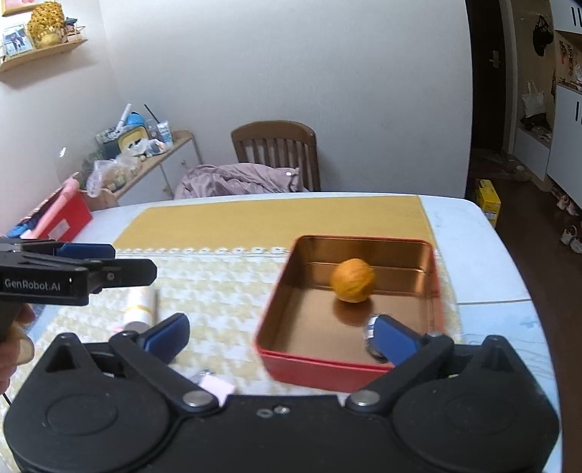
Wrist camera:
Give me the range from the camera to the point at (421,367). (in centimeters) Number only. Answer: 6.6
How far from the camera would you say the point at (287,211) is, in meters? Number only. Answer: 0.562
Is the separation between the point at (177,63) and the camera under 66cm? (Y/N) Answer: N
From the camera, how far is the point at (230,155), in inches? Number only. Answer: 51.7
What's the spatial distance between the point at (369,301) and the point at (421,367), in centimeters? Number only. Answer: 29.7
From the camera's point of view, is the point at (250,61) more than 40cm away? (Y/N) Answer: Y
